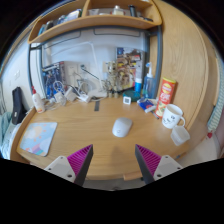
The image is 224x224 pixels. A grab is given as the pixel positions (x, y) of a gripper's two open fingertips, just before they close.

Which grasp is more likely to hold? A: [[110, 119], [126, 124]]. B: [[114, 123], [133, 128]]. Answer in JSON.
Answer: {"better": "B", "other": "finger_hits_object"}

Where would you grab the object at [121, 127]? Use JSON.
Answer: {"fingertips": [[113, 123], [132, 129]]}

